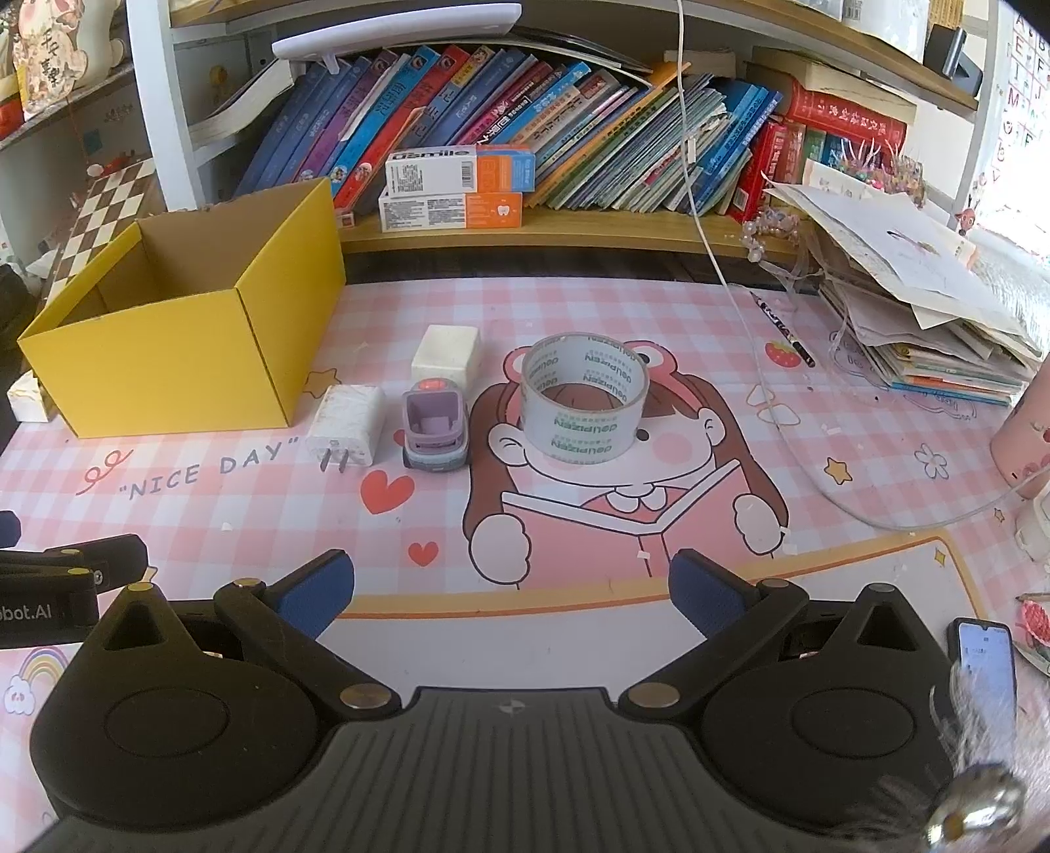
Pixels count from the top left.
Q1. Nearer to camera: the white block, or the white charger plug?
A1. white charger plug

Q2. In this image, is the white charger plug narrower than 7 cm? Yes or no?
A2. Yes

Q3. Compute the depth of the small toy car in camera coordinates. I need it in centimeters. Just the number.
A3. 28.0

